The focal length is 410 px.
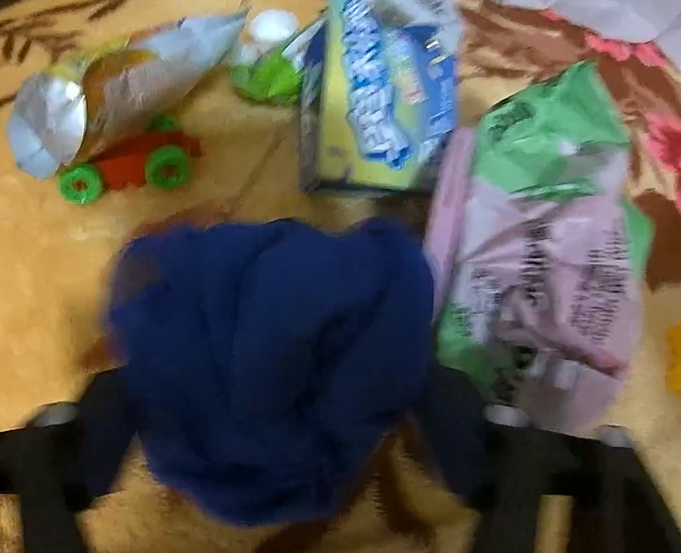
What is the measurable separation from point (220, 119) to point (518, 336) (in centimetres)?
17.6

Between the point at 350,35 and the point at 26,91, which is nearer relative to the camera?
the point at 26,91

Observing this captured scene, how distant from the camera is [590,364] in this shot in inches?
3.94

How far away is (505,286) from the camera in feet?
0.363

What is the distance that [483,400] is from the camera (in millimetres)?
85

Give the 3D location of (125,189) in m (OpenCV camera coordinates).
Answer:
(-0.096, -0.038, 0.164)

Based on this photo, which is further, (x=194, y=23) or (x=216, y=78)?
(x=216, y=78)

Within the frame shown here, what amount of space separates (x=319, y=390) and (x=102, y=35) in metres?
0.300

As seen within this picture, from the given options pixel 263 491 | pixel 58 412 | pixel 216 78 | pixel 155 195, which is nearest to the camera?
pixel 58 412

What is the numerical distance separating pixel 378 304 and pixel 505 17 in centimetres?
40.7

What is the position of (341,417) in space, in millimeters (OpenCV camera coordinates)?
(1, 30, 85)

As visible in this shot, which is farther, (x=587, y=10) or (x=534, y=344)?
(x=587, y=10)

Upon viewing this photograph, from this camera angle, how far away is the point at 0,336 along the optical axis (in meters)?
0.128

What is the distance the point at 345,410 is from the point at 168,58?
0.146m

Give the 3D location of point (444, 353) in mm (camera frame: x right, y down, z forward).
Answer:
(32, 24, 122)

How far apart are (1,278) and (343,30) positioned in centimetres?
17.9

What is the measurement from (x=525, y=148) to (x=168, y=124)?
0.509 feet

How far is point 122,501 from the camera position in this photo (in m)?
0.115

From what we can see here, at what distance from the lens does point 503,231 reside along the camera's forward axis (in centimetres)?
11.2

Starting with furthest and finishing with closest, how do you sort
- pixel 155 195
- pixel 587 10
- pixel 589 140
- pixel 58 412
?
pixel 587 10
pixel 155 195
pixel 589 140
pixel 58 412

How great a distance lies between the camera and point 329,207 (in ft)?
0.603

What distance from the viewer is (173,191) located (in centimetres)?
17.2

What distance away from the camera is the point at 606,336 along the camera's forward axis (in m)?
0.100
